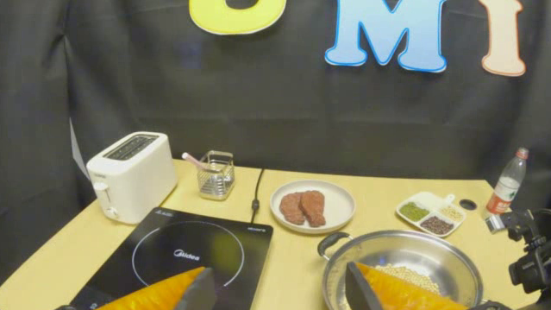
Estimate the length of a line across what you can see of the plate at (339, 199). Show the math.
Real size ≈ 21.8 cm
Edges: (270, 206), (354, 206)
Apparent size = 354 − 270 = 84 px
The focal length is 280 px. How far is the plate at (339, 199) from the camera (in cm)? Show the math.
Depth = focal length × real size ÷ apparent size = 280 × 21.8 ÷ 84 = 72.7 cm
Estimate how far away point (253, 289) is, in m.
0.393
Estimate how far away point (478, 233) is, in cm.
54.1
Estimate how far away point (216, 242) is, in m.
0.502
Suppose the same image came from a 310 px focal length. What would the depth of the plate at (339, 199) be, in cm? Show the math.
Depth = focal length × real size ÷ apparent size = 310 × 21.8 ÷ 84 = 80.5 cm
